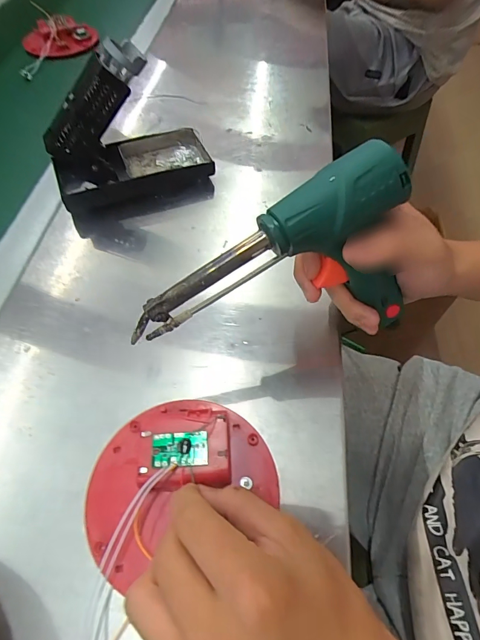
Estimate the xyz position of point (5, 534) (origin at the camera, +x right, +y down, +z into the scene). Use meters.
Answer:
(-0.146, 0.133, 0.232)

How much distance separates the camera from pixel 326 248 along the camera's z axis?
0.231m

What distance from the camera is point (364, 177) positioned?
21.0 centimetres

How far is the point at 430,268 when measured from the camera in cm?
24.5

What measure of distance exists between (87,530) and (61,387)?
10.7cm

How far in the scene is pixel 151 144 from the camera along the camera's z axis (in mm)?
449

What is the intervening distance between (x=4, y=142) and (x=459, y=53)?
107.5 centimetres

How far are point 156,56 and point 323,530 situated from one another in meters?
2.800

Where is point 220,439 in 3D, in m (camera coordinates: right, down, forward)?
(-0.013, 0.079, 0.248)

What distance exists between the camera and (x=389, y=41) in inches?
33.97

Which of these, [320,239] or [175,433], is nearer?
[320,239]

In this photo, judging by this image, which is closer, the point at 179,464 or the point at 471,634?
the point at 179,464

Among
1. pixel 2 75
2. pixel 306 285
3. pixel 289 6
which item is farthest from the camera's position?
pixel 289 6

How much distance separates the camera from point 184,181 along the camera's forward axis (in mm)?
418

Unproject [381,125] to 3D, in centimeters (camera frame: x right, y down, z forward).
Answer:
(38.3, -52.7, 101.5)

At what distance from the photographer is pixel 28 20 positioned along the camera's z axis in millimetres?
675

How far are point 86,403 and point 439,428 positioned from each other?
1.122 feet

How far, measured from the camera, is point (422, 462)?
1.246ft

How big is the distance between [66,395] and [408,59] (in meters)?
1.033

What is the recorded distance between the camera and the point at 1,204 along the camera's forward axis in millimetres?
787

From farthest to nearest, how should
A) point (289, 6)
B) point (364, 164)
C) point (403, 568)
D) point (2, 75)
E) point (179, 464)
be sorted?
point (289, 6) > point (2, 75) > point (403, 568) > point (179, 464) > point (364, 164)

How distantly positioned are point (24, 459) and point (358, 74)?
101.5 centimetres

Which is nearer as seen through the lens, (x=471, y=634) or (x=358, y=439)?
(x=471, y=634)
